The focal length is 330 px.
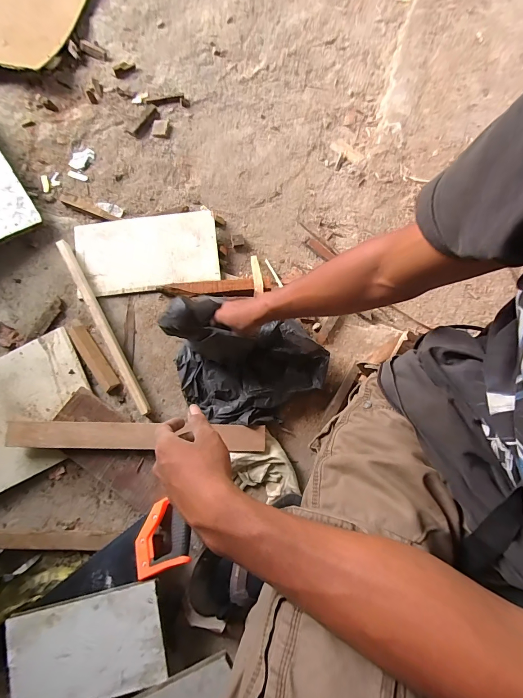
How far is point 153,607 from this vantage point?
1.829 feet

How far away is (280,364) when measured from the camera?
0.700m

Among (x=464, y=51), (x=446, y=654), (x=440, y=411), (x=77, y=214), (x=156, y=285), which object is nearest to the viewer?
(x=446, y=654)

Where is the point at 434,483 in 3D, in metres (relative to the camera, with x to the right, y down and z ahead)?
(0.166, 0.130, 0.315)

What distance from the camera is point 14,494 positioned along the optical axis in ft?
2.181

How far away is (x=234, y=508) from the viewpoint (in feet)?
0.859

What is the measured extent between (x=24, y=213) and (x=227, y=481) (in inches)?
32.99

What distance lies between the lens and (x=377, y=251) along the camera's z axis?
364mm

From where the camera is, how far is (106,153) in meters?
0.895

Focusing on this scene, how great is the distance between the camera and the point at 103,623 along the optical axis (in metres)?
0.547

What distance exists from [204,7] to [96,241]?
0.866m

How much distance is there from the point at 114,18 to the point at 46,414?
1.197 m

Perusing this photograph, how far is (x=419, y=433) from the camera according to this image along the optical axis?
33.2 cm

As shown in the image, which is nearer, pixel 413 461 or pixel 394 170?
pixel 413 461

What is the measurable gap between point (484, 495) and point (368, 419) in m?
0.118

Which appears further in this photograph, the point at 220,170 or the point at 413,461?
the point at 220,170

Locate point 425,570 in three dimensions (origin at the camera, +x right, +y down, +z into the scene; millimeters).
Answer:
(111, 150, 221)

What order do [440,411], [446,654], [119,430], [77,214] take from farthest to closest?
[77,214] → [119,430] → [440,411] → [446,654]

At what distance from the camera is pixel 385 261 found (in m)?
0.353

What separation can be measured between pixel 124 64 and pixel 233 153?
16.83 inches

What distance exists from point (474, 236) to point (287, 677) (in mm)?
338

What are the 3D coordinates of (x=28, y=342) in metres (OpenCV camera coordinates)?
(-0.519, -0.016, 0.728)

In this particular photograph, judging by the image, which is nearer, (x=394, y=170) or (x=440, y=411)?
(x=440, y=411)
